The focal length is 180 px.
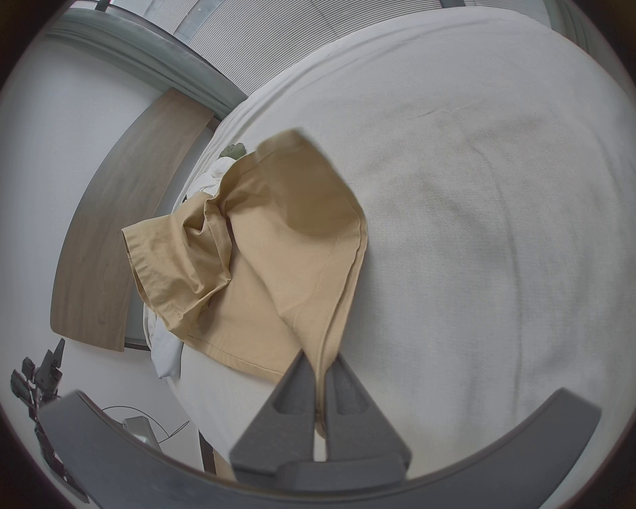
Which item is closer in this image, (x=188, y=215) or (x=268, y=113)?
(x=188, y=215)

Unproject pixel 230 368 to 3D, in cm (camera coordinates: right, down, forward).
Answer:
(-10.8, 13.9, 17.7)

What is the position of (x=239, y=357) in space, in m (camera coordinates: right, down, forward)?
(-0.081, 0.106, 0.156)

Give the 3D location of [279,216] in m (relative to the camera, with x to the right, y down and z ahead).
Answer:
(-0.040, -0.039, 0.176)

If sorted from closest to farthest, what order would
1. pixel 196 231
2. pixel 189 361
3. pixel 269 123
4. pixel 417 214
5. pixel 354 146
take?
pixel 417 214 → pixel 354 146 → pixel 196 231 → pixel 189 361 → pixel 269 123

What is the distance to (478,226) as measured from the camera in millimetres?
89

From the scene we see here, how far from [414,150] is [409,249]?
9.5 cm

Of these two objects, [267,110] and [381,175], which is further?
[267,110]

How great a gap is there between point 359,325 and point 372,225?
77 millimetres

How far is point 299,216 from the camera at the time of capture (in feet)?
0.489

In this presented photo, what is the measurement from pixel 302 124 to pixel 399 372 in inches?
13.63

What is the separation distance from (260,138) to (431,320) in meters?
0.448

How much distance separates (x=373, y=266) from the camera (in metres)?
0.126

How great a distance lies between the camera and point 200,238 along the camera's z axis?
19.6cm

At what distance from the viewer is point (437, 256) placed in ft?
0.336

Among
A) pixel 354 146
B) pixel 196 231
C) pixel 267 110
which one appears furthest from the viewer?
pixel 267 110

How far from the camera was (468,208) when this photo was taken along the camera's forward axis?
96 millimetres

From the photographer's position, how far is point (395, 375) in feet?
0.306

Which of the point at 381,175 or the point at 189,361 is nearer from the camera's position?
the point at 381,175

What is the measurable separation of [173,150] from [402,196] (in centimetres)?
119.7

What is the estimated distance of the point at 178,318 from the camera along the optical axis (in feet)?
0.560

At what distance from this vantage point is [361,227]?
13.3 centimetres

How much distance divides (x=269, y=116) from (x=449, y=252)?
1.667 ft
